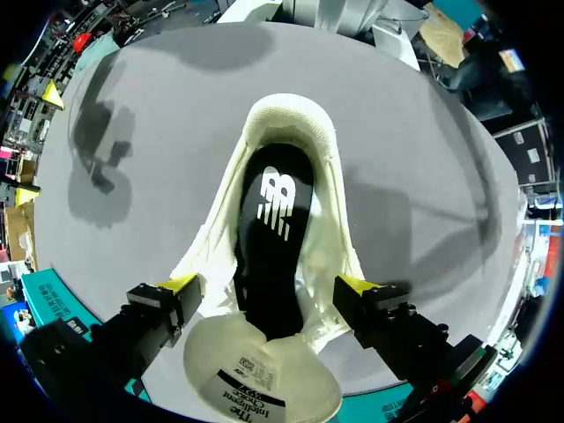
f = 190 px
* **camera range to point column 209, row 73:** 197 mm
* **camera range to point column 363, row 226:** 195 mm
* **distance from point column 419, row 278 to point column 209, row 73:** 414 mm
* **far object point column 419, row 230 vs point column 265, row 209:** point column 419, row 230
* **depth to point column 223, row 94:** 197 mm
